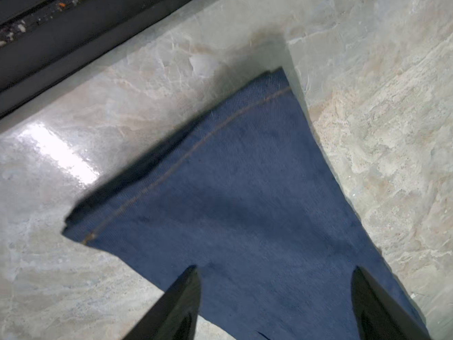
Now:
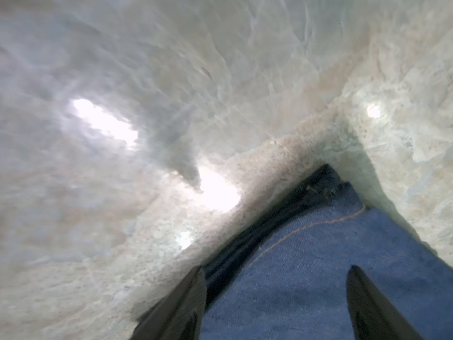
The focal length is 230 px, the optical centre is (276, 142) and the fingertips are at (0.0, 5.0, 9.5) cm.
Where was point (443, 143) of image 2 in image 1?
[367, 163]
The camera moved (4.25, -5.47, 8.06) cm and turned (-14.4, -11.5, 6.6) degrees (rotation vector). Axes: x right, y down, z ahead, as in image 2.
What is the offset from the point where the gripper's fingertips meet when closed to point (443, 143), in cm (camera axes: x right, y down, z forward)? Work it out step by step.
In image 1: (367, 163)
Lens distortion: small
Corrected for the turn = (367, 163) rotated by (14.4, 11.5, -6.6) degrees = (427, 89)
Shift in y = 89 − 143 = -54 px
Pixels from centre = 89 − 142 = -53 px
Depth = (focal length × move down − pixels from centre × move ahead) / shift = (230 × (-5.47) − (-53) × 8.06) / (-54) = (-1258.1 − (-427.18)) / (-54) = -830.92 / (-54) = 15.4 cm
Right of the camera = (x − centre x) × depth / focal length = (443 − 276) × 15.4 / 230 = 11.2 cm
Down from the camera = (y − centre y) × depth / focal length = (143 − 142) × 15.4 / 230 = 0.1 cm
Offset = (right, down, depth) − fingertips = (11.2, 0.1, 15.4) − (0.0, 5.0, 9.5) = (11.2, -4.9, 5.9) cm
Between the fingers? no
